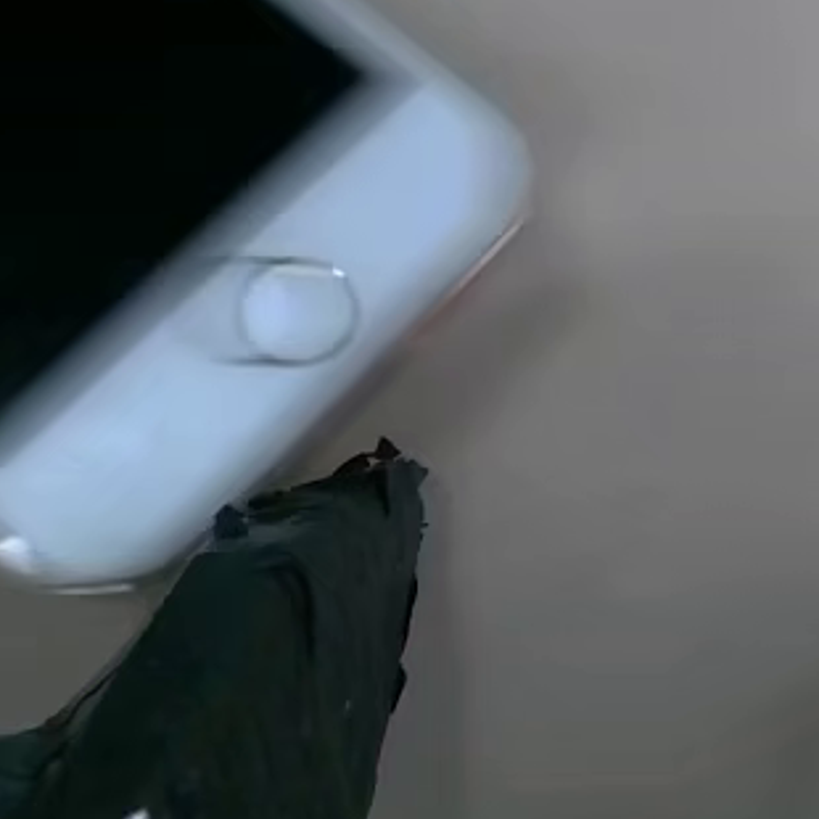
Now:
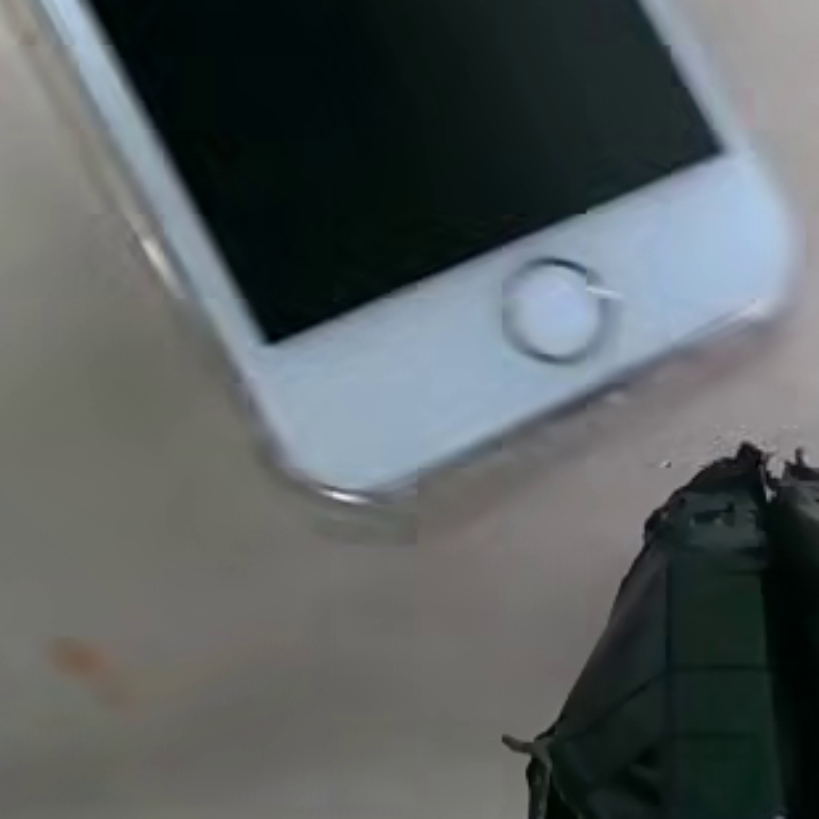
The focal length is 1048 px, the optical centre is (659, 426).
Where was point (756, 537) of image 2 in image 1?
on the gripper
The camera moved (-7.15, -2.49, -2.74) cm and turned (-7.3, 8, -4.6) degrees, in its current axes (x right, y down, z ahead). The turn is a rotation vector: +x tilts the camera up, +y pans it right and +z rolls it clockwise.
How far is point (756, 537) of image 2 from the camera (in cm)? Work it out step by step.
Match in image 1: it moves with the camera, so can't triangulate
Depth by eye ≈ 7.9 cm
